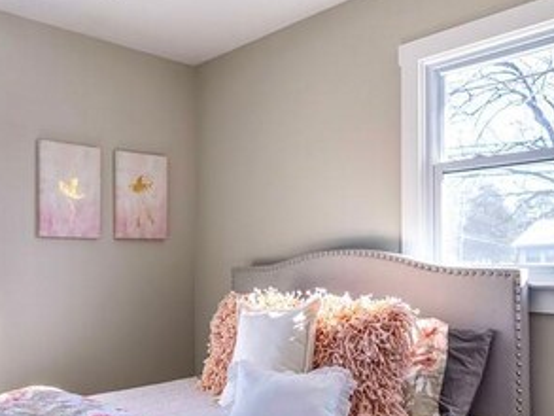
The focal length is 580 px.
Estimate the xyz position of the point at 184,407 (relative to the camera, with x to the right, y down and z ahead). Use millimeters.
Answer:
(-407, 872, 2416)

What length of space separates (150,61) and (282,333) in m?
2.17

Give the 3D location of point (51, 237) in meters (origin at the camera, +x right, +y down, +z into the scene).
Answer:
(-1.28, 0.16, 3.10)

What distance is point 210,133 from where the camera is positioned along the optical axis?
3.92 meters

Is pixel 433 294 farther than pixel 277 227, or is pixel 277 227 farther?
pixel 277 227

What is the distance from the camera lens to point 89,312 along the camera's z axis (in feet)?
10.7

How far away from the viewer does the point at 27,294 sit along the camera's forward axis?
9.72 feet

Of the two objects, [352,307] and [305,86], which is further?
[305,86]

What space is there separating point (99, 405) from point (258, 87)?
2.24 meters

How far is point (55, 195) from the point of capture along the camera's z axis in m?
3.12

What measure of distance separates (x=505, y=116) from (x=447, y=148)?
0.88ft

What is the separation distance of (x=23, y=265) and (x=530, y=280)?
7.95 feet

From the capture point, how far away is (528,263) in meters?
2.61

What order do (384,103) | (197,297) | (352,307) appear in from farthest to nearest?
(197,297)
(384,103)
(352,307)

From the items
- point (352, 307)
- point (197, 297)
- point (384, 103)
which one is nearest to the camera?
point (352, 307)

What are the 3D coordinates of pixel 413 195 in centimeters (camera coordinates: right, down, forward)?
(61, -4, 289)

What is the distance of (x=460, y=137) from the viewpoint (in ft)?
9.48

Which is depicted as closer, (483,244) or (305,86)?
(483,244)

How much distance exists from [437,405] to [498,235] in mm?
831

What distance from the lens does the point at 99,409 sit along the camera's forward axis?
1.93 m

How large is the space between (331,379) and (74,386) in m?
1.72

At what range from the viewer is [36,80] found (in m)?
3.11

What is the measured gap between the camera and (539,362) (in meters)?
2.48
